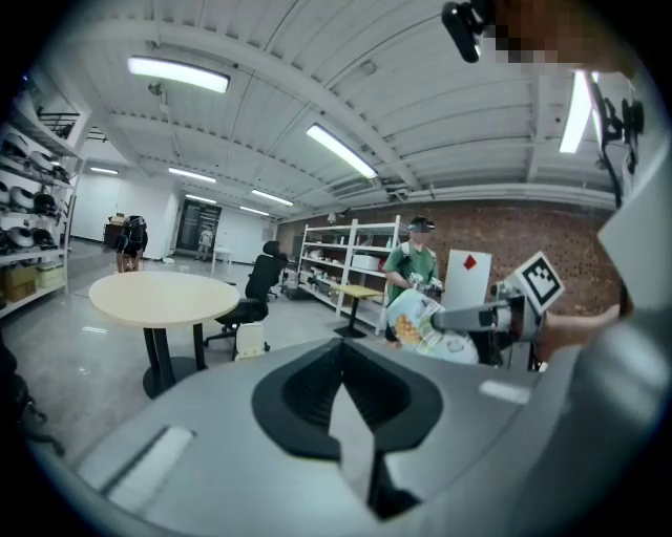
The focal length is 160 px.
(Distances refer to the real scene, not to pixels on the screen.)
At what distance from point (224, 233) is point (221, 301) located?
5691 mm

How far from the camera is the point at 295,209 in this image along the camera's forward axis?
549.9 centimetres

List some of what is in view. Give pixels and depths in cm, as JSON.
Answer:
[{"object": "package", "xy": [417, 321], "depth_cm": 18.3}]

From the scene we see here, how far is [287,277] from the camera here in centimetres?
402.0

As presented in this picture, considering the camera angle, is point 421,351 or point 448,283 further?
point 448,283

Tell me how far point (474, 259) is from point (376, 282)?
191.1cm

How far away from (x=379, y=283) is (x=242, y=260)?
5.23m

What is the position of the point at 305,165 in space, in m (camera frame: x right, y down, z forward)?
(-0.626, -1.898, 2.779)

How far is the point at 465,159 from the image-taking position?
1.62 m

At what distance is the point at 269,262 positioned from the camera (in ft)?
5.22

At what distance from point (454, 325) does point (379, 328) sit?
8.045ft

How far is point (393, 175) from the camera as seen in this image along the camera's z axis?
102.24 inches

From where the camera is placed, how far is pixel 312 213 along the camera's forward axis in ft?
17.41

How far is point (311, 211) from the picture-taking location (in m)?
5.39

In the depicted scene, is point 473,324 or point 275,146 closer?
point 473,324

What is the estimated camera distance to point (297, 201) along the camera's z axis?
5.01m

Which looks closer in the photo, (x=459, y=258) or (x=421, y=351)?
(x=421, y=351)

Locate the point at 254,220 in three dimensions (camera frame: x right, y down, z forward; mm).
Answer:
(-3207, -1600, 5636)
